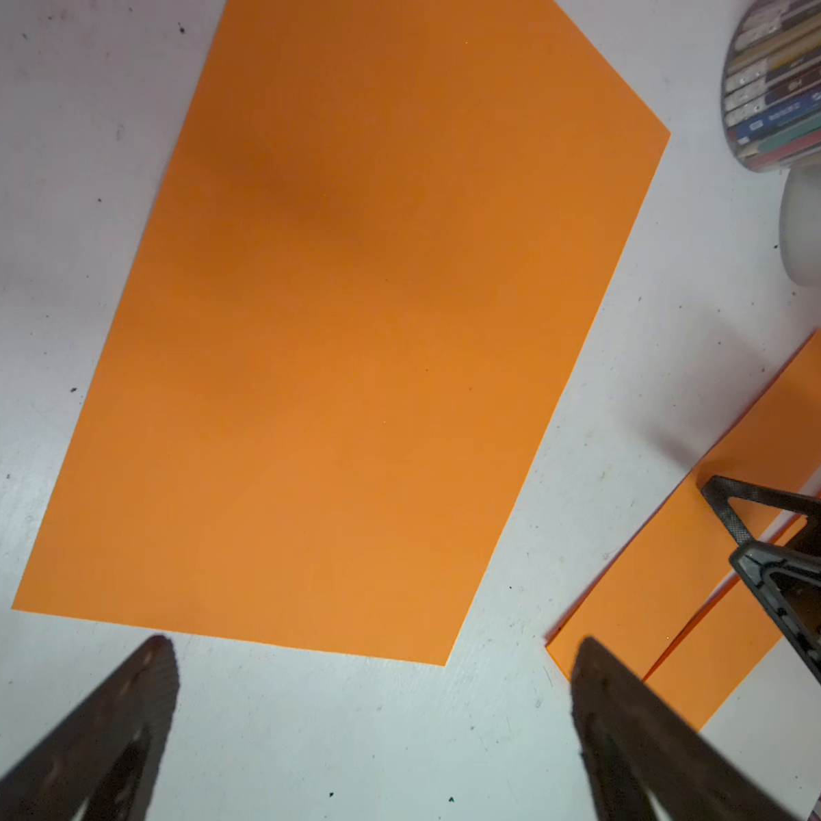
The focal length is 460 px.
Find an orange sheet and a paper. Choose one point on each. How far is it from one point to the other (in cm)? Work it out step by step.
Orange sheet: at (416, 158), depth: about 19.1 cm
Paper: at (726, 642), depth: about 38.0 cm
Offset in the image plane: about 39.5 cm
Depth offset = 38.0 - 19.1 = 18.9 cm
Total distance = sqrt(offset in the image plane^2 + depth offset^2) = sqrt(39.5^2 + 18.9^2) = 43.8 cm
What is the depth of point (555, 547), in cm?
27.5
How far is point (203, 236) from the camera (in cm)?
16.6
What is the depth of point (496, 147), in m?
0.203
